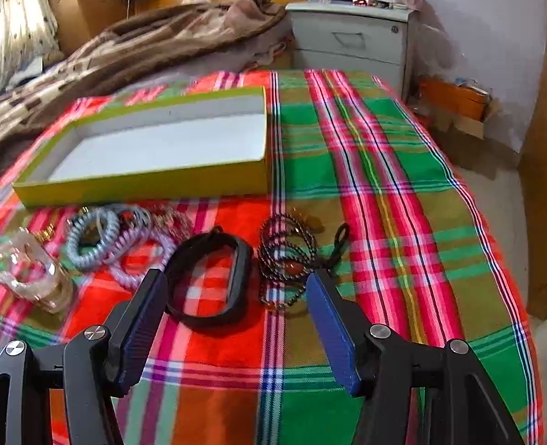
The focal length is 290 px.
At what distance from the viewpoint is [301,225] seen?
0.199 metres

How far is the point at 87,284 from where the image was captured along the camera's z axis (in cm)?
17.2

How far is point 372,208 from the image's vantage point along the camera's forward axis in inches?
8.27

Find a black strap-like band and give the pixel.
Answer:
(209, 287)

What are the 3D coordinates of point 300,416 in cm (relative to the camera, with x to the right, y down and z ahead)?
(1.6, 9.3, 11.6)

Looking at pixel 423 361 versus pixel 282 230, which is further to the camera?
pixel 282 230

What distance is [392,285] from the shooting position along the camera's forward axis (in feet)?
0.541

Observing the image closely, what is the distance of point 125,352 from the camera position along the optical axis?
67 millimetres

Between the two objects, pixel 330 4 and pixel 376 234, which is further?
pixel 330 4

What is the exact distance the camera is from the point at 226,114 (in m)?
0.319

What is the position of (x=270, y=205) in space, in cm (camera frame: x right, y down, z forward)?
(-0.2, -1.3, 21.8)

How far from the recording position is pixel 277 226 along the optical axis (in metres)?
0.205

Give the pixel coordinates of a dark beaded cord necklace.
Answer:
[284,263]

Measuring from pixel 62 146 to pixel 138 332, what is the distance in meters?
0.352

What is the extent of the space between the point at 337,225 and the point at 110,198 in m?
0.191

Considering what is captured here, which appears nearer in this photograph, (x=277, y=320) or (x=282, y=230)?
(x=277, y=320)

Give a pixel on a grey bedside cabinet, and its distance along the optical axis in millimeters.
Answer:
[349,39], 741 millimeters

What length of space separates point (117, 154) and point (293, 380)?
0.955 feet

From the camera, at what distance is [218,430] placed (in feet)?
0.366

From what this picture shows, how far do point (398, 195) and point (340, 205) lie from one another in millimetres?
51
